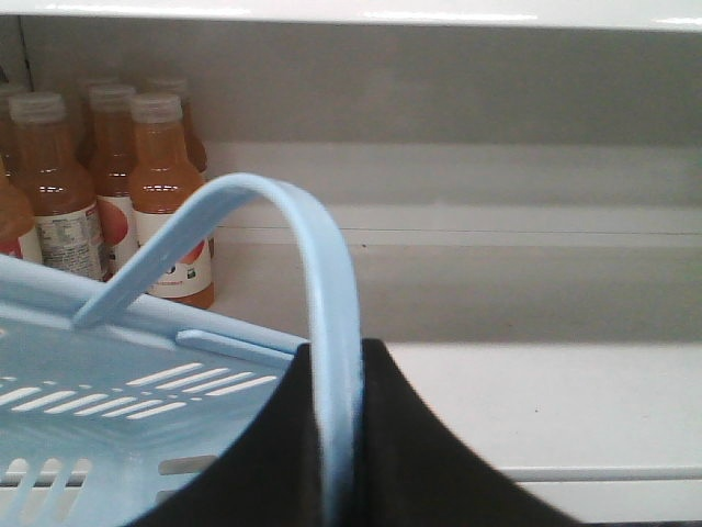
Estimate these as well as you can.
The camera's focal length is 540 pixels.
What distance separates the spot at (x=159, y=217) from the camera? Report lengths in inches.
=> Roughly 18.0 inches
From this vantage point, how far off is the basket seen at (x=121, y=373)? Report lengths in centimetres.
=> Roughly 18.5 centimetres
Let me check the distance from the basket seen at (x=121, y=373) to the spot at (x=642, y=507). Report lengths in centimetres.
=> Roughly 36.6 centimetres
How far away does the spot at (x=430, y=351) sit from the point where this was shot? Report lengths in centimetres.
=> Roughly 47.0 centimetres
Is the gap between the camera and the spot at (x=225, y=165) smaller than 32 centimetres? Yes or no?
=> No
